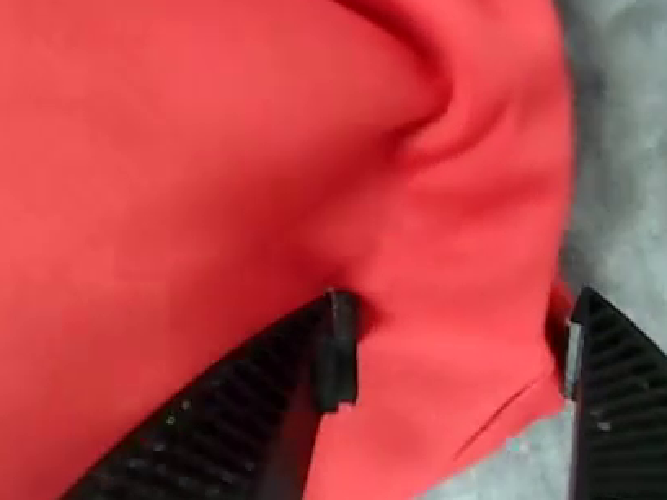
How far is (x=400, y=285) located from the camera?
13.5cm

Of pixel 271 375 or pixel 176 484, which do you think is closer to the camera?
pixel 176 484

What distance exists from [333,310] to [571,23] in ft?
0.207

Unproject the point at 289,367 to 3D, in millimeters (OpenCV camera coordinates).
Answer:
(-7, 18, 115)

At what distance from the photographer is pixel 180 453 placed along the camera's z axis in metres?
0.095

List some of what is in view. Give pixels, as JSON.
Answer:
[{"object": "red shirt", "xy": [173, 106]}]

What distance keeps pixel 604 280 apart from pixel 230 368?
69 millimetres

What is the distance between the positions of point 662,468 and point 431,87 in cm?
6.3

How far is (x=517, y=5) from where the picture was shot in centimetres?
11.1

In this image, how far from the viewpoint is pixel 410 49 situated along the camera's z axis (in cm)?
11.4

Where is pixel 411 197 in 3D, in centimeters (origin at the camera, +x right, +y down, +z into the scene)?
(1.4, -0.9, 12.8)

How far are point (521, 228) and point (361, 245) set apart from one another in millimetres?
28

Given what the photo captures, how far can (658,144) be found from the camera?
123mm

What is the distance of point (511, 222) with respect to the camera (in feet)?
0.406

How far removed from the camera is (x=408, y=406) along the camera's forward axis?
0.471 feet

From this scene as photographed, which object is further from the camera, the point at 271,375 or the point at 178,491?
the point at 271,375

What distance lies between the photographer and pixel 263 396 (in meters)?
0.109

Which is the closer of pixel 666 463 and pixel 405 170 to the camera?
pixel 666 463
